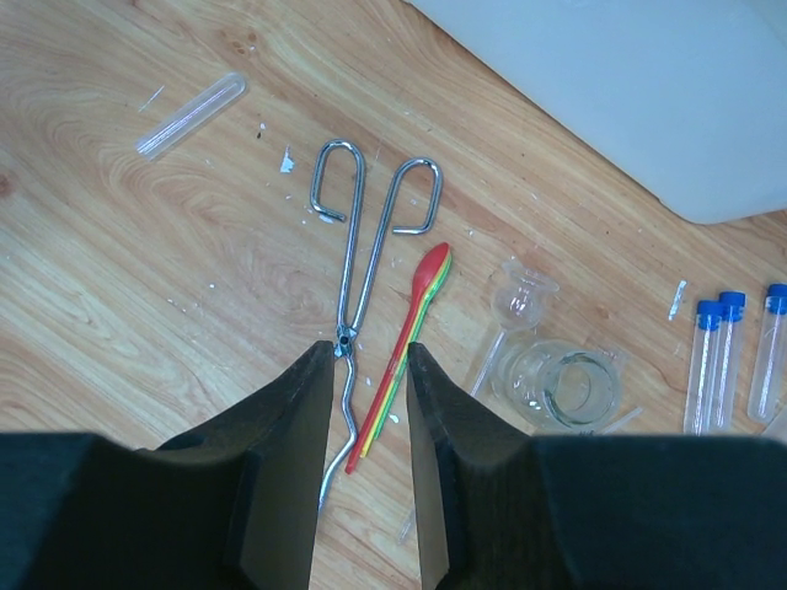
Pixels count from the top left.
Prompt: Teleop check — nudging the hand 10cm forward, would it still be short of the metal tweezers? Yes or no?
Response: No.

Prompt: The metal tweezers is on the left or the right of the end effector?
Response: Left.

